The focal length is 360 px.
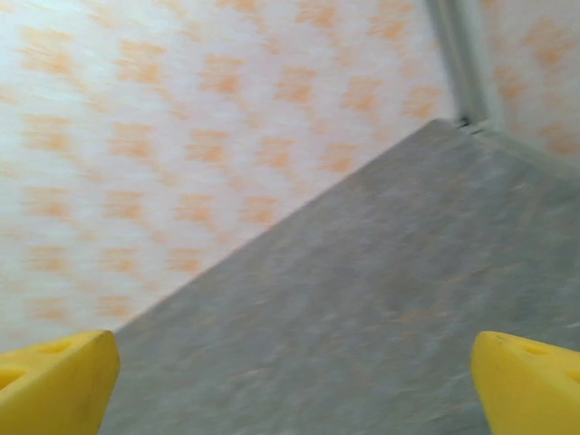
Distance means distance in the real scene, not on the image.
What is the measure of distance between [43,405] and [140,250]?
49.7cm

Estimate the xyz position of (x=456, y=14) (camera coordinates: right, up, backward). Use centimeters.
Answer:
(19.6, 24.1, -42.3)

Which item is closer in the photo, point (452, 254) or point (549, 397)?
point (549, 397)

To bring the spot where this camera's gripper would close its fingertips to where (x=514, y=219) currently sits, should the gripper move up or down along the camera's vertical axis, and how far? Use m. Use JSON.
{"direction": "up", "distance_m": 0.030}

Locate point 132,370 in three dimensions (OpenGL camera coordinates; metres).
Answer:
(-0.222, -0.215, -0.485)

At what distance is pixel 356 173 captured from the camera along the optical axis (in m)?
0.54

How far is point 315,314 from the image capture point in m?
0.39

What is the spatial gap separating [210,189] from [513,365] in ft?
1.54

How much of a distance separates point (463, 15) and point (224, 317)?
0.48 metres

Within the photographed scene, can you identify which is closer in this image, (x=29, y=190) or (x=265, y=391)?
(x=265, y=391)

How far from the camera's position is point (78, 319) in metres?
0.56

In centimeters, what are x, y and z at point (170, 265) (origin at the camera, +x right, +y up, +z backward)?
(-19.3, -8.1, -55.5)

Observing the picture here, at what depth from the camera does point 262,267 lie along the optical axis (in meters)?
0.49

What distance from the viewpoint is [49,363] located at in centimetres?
7.3

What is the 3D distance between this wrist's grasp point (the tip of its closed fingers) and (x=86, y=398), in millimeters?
51

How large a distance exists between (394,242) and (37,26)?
17.73 inches

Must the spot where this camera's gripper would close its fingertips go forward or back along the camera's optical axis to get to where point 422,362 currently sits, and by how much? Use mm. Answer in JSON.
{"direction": "forward", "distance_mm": 200}

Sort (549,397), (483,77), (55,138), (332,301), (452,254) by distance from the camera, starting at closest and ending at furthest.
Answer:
(549,397) → (452,254) → (332,301) → (55,138) → (483,77)

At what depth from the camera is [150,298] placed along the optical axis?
57.6cm

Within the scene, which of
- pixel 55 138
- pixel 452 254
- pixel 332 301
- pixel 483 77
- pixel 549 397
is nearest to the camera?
pixel 549 397

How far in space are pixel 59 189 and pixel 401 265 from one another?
0.44 meters

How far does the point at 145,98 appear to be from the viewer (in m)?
0.43

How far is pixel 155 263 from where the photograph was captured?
54.7 cm

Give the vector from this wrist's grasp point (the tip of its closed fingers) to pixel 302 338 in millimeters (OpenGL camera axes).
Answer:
(9, -96, -281)

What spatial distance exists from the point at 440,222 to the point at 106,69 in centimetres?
41.8

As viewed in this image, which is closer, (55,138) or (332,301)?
(332,301)

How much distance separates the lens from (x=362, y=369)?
0.32 metres
